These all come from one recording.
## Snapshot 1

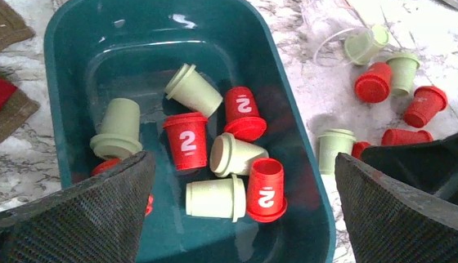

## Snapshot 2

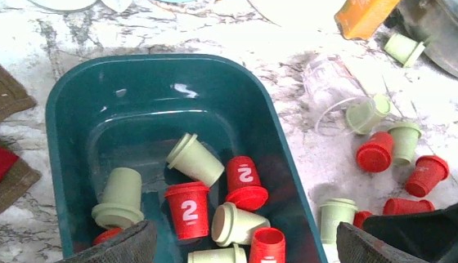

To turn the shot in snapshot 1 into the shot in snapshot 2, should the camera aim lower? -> no
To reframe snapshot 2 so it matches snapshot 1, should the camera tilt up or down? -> down
